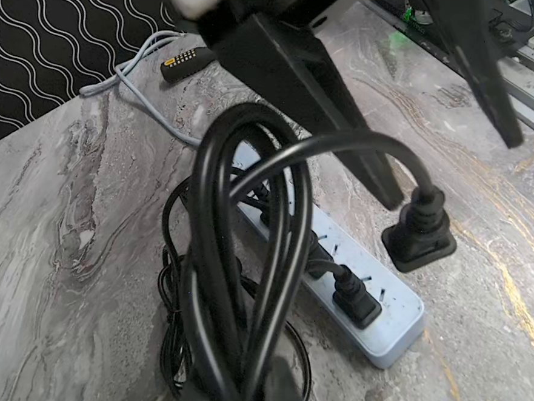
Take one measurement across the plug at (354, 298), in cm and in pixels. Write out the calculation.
Actual size ≈ 3.6 cm
Endpoints: (334, 277), (374, 319)
Size in pixels = √((374 − 334)² + (319 − 277)²) = 58 px
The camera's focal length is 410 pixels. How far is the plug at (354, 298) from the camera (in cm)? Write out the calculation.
Distance = focal length × actual size ÷ size in pixels = 410 × 3.6 ÷ 58 = 25.4 cm
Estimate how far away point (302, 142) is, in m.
0.104
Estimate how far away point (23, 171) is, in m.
0.559
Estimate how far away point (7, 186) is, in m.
0.548
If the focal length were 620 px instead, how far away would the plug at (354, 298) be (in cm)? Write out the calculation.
Distance = focal length × actual size ÷ size in pixels = 620 × 3.6 ÷ 58 = 38.5 cm
